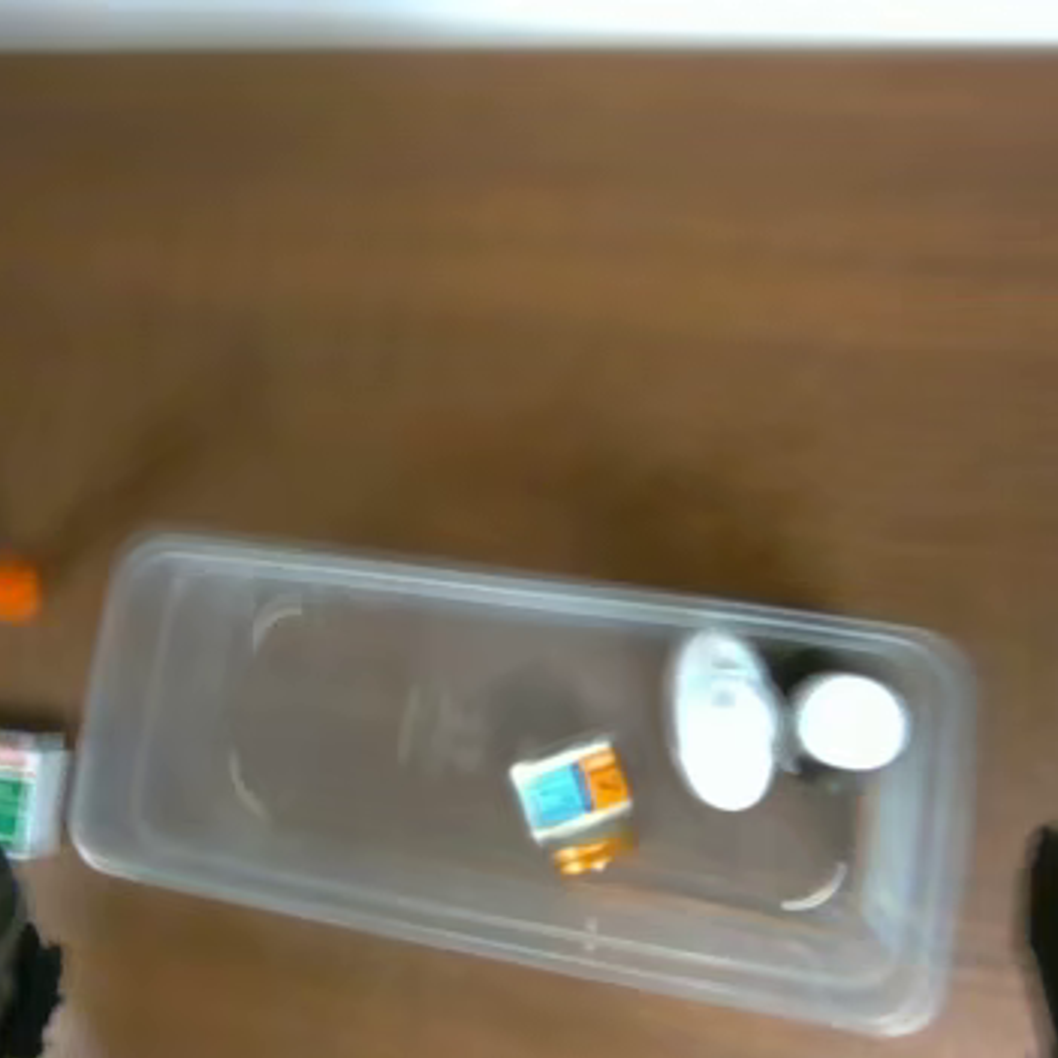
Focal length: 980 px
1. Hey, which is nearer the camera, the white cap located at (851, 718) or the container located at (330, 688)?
The white cap is closest.
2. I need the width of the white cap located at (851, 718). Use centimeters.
I'd put it at 3.6 cm.
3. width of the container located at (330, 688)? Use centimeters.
Something like 17.0 cm.
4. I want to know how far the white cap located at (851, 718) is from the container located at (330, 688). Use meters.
Somewhere around 0.249 m.
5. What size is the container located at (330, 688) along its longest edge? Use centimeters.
It's 32.4 cm long.
